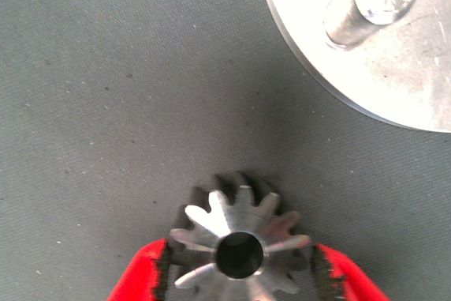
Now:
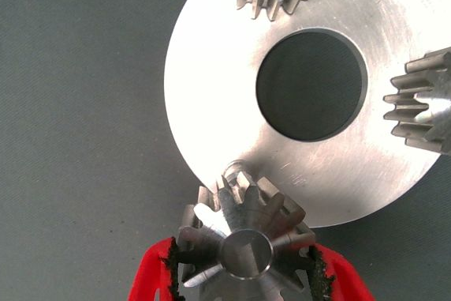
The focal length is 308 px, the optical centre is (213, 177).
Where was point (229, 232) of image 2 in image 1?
moved
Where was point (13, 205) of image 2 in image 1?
out of view
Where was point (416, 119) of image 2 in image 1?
out of view
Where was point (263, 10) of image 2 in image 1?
out of view
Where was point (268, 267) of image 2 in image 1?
moved
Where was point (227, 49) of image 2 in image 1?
out of view
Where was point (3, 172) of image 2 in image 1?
out of view
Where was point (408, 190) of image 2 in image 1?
out of view
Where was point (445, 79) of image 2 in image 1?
out of view
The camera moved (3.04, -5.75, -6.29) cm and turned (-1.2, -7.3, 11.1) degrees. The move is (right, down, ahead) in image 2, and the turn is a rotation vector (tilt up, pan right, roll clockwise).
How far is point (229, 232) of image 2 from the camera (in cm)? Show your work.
Same point in image 1: it moved, so can't triangulate
Depth ≈ 8.8 cm
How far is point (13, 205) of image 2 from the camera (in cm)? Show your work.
Same point in image 1: out of view, so can't triangulate
Depth ≈ 17.1 cm
